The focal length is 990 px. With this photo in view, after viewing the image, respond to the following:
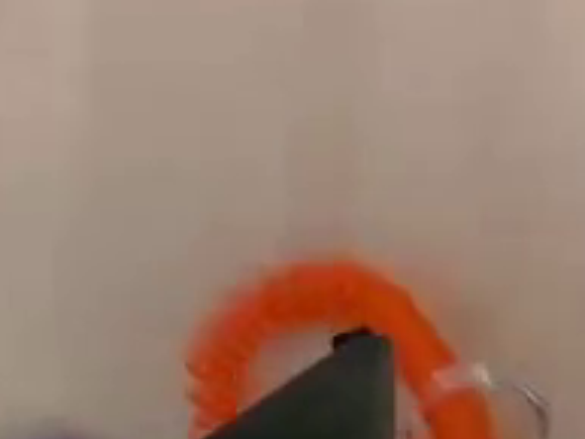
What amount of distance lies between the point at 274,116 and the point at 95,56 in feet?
0.109

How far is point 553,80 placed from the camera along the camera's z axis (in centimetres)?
16.2

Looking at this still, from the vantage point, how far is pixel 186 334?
6.89 inches

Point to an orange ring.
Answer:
(304, 349)

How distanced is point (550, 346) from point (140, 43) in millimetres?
88

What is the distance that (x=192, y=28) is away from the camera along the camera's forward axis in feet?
0.575

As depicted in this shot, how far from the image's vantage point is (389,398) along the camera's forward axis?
9.8cm

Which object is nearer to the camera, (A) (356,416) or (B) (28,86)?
(A) (356,416)

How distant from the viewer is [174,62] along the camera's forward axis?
0.176 m

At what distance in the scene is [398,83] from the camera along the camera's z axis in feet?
0.551

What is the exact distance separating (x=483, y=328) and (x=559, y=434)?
22 mm

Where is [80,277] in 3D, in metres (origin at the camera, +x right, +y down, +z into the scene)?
(-0.035, 0.010, 0.179)

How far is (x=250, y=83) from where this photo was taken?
6.81 inches

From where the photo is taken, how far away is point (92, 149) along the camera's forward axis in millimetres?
179

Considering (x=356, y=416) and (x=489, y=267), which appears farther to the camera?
(x=489, y=267)

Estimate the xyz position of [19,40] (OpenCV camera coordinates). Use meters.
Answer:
(-0.046, -0.031, 0.181)
